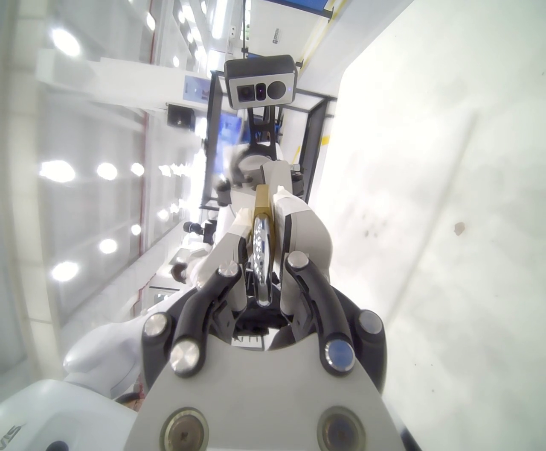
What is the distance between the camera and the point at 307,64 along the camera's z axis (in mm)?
3903

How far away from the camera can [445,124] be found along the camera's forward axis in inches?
9.39

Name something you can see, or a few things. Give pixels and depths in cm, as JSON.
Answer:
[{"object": "lock", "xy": [261, 244], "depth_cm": 10.7}]

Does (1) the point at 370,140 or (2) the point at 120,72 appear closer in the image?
(1) the point at 370,140

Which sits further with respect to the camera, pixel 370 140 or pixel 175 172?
pixel 175 172

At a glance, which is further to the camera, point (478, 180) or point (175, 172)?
point (175, 172)

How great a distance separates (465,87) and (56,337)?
4700 mm

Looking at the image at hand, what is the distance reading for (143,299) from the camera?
4.956 meters

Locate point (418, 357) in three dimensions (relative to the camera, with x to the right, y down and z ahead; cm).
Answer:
(17.2, 16.7, 23.2)

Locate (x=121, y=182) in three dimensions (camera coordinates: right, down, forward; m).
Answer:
(-3.243, -0.746, 4.238)

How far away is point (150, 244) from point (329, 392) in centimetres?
633.3

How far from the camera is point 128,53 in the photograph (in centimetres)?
356.9

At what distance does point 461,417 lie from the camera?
0.170 m

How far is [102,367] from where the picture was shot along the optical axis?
349 mm

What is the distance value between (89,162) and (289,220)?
4702mm

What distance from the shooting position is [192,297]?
0.079m

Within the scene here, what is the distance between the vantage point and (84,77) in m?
2.881

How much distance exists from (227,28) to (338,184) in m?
5.788
